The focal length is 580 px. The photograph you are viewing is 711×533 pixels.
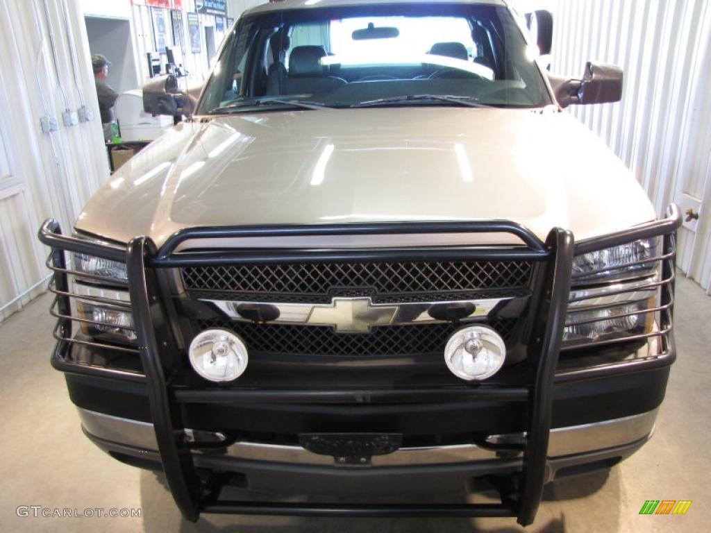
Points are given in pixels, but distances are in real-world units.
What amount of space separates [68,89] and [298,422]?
14.4ft

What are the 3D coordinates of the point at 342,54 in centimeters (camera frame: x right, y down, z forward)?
(-7, -109, 296)

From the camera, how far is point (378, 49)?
9.61 ft

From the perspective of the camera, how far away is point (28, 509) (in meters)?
2.26

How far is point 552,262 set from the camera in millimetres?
1453

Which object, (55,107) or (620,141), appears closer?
(55,107)

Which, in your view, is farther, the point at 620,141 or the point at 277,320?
the point at 620,141

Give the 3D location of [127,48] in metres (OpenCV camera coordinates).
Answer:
(-3.27, -3.12, 8.30)

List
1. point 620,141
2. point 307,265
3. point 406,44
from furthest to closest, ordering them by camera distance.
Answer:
point 620,141 → point 406,44 → point 307,265

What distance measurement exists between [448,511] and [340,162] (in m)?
1.09

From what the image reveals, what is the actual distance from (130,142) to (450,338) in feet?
22.6

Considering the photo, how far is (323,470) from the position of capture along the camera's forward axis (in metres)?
1.59

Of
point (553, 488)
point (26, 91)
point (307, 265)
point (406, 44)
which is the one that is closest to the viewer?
point (307, 265)

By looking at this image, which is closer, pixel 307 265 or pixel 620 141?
pixel 307 265

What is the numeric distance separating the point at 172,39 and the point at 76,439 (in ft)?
28.7

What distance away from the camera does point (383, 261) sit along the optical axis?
1.45m

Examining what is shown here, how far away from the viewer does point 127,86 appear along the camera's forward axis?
335 inches

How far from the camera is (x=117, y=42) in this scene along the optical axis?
8.30m

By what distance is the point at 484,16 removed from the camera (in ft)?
9.75

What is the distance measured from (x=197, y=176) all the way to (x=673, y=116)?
161 inches

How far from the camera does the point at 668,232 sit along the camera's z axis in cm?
158

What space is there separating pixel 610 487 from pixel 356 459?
4.08 feet

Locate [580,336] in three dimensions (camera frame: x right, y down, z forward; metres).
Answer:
(0.63, 0.20, 1.62)
